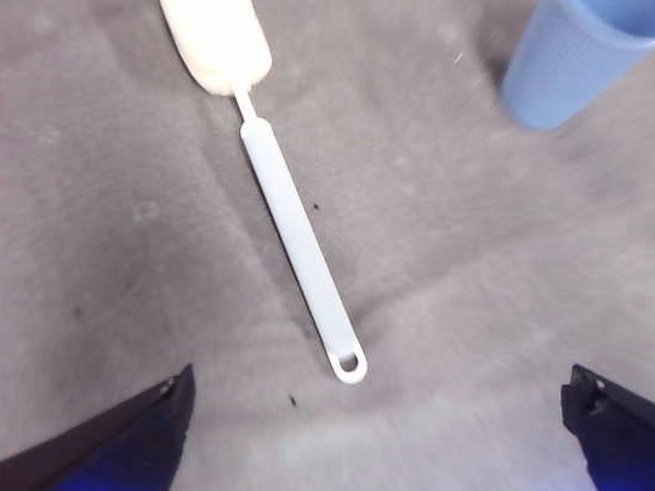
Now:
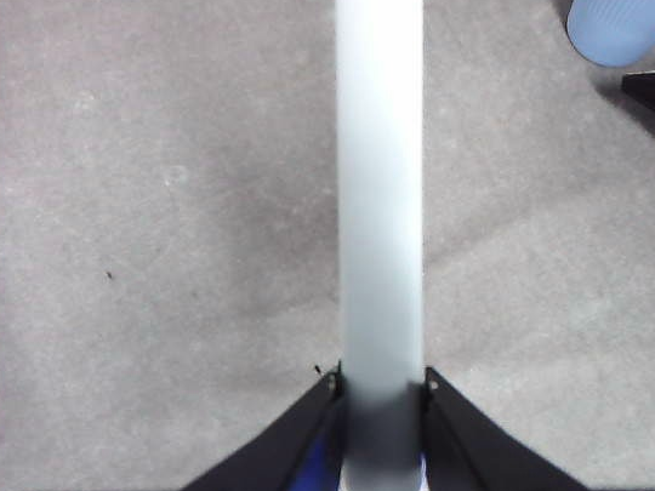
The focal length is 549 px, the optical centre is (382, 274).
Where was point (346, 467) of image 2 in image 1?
moved
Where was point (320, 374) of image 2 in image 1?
[295, 404]
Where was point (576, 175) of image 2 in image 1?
[516, 221]
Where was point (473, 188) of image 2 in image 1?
[430, 230]
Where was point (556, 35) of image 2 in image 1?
[492, 100]
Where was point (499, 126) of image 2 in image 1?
[449, 176]
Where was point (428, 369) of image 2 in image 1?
on the gripper
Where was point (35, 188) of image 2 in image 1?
out of view
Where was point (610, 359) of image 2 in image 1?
[554, 382]
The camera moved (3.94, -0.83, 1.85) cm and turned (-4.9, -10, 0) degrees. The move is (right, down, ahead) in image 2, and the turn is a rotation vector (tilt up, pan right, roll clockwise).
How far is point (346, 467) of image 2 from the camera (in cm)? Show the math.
Match in image 1: it moved, so can't triangulate
Depth by eye: about 12.2 cm
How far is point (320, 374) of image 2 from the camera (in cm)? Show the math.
Match in image 1: (295, 404)
Lens distortion: small
Without the rotation = (295, 404) rotated by (4.9, 10, 0) degrees = (392, 354)
Shift in x = 392 - 320 = 72 px
Pixels from centre = 392 - 382 = 10 px
Depth = (focal length * move right - pixels from centre * move ahead) / shift = (549 * 3.94 - 10 * 1.85) / 72 = (2163.06 - 18.5) / 72 = 2144.56 / 72 = 29.8 cm
